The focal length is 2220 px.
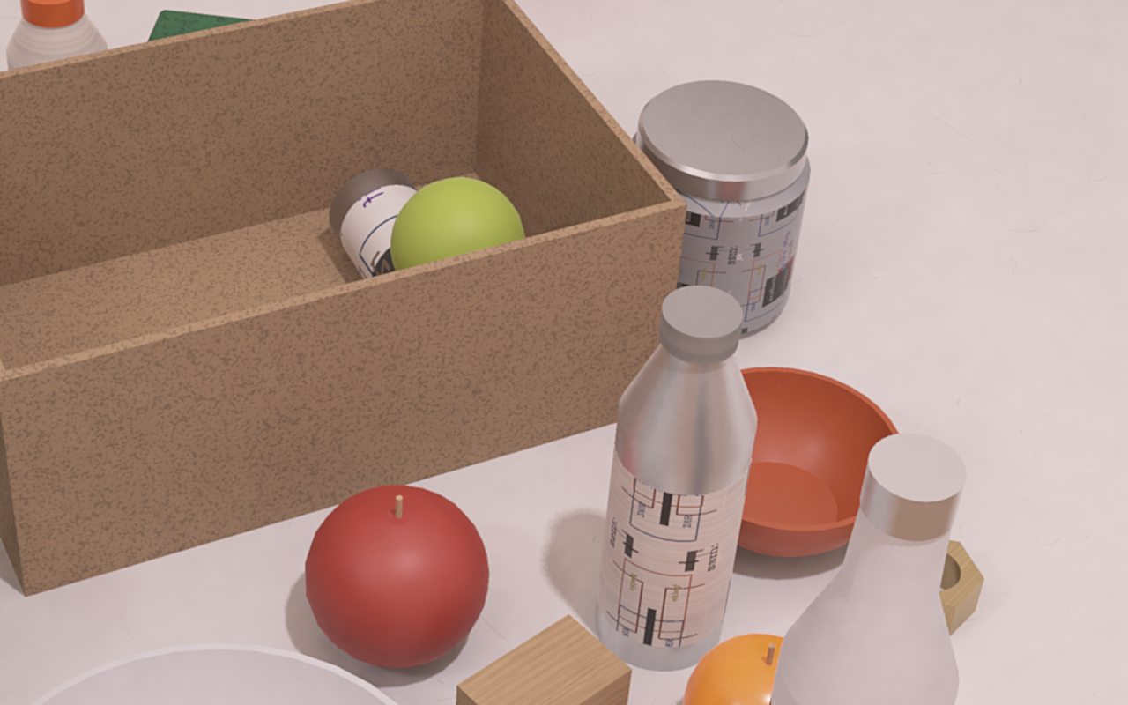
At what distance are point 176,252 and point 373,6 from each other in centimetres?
15.6

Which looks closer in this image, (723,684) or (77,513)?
(723,684)

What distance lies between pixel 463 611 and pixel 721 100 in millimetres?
306

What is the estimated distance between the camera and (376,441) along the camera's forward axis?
956mm

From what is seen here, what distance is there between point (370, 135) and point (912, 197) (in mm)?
288

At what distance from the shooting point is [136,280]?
3.513ft

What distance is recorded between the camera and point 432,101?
111.1 centimetres

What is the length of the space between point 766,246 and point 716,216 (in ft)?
0.111

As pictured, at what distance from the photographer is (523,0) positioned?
1288 mm

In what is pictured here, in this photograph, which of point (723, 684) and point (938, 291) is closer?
point (723, 684)

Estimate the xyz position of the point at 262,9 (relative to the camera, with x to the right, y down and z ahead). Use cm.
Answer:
(-17.2, -19.5, 126.2)

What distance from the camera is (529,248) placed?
3.035 ft

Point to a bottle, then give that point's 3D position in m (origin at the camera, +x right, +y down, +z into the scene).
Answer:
(677,488), at (0.043, 0.052, 0.842)

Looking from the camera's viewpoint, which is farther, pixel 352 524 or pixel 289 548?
pixel 289 548

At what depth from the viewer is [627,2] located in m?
1.294

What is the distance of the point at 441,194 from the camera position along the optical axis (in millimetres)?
972

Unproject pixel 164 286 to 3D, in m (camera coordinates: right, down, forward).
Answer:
(-0.193, -0.032, 1.069)

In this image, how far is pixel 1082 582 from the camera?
0.965 meters
